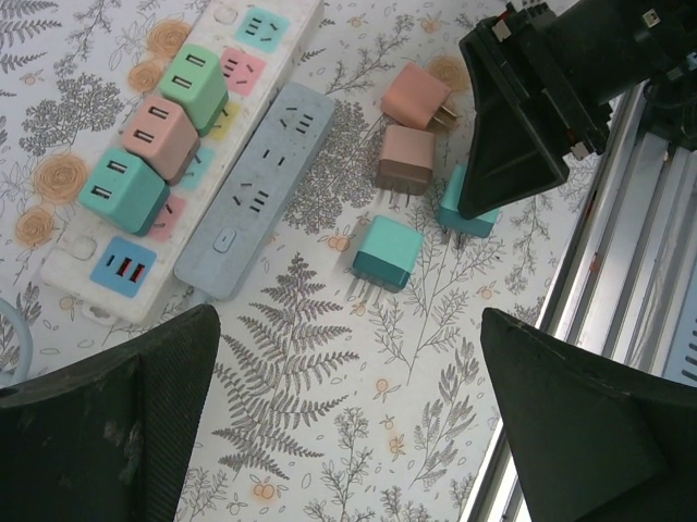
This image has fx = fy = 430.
In this image, the long white power strip at (245, 27) sits on the gripper's left.
Relative to the gripper, the pale grey-blue power strip at (247, 207) is on the left.
The teal cube plug at (124, 190) lies roughly 18 centimetres from the fingertips.
To line the gripper up with the teal charger at (477, 227), it needs to move 10 centimetres right.
